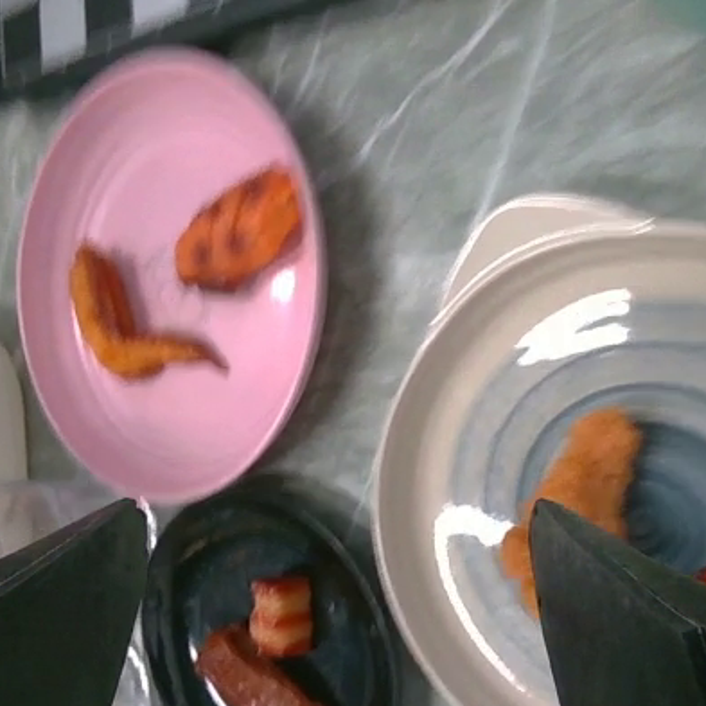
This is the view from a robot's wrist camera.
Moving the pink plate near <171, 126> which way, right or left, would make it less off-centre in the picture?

Right

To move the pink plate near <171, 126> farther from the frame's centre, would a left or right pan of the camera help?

Right

